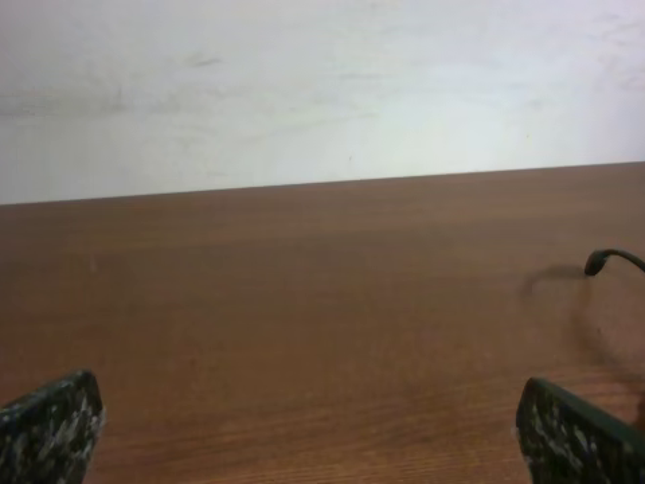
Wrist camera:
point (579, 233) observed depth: 50 centimeters
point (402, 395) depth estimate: 30 centimeters
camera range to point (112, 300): 40 centimeters
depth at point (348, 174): 63 centimeters
